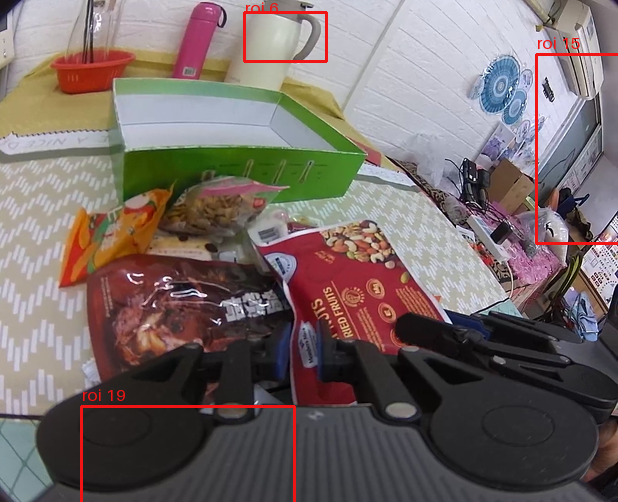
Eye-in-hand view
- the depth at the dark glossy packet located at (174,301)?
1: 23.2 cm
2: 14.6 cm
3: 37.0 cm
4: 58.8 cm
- 2
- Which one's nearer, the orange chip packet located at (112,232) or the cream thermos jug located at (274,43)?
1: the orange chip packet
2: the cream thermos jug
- 1
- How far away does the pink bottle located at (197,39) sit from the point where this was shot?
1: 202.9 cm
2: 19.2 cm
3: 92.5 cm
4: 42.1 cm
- 4
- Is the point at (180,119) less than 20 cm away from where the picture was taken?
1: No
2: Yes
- 1
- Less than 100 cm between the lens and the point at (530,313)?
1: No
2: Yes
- 1
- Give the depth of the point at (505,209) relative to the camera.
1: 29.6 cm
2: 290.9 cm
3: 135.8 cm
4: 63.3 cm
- 3
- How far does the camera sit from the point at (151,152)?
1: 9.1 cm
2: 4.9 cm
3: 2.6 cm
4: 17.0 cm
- 4
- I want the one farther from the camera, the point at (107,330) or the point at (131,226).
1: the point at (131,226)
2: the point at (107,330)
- 1
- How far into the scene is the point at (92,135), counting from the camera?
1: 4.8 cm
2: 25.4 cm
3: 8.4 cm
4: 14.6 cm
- 2
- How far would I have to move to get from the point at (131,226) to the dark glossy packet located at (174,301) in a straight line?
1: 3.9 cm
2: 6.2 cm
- 2
